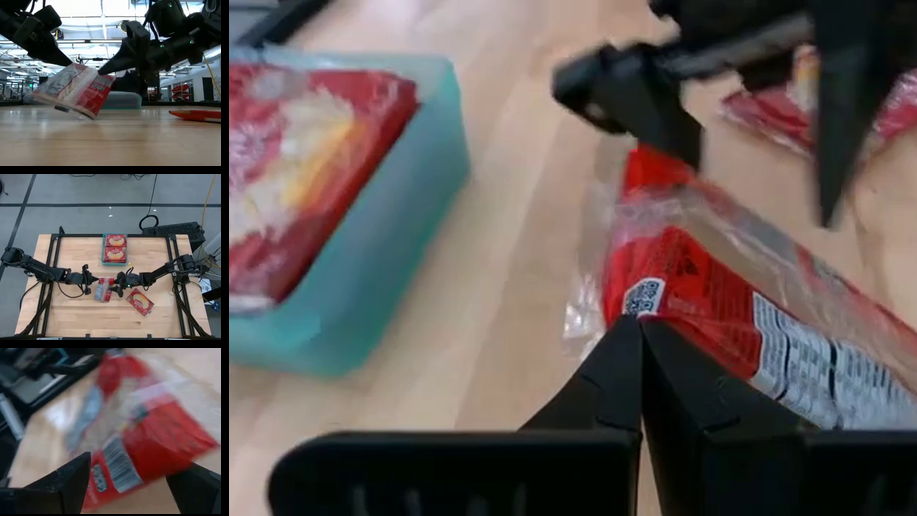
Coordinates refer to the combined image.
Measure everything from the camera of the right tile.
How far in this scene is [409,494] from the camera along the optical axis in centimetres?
3.6

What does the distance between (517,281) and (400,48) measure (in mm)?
300

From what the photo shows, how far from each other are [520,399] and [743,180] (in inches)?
7.23

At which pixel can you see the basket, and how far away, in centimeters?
[378,287], 23.2 centimeters

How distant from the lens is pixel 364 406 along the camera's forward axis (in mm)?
219

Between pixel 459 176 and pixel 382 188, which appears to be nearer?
pixel 382 188

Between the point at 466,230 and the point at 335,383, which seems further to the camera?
the point at 466,230

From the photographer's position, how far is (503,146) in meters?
0.327

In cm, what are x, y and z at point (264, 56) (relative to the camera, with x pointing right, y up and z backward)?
(-20.1, 13.1, -31.1)

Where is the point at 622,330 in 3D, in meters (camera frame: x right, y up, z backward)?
(0.010, -0.015, -0.094)

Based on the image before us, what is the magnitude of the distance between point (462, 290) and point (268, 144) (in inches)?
5.07

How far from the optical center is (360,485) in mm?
36

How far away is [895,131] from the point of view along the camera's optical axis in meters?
0.275

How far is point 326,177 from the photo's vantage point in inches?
9.16

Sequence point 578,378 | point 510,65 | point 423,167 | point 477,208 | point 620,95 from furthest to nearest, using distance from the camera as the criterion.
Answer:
point 510,65 > point 477,208 > point 423,167 > point 620,95 > point 578,378

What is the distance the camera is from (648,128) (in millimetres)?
205

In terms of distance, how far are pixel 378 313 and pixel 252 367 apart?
0.070 metres

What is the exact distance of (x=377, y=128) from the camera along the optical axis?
25.5cm
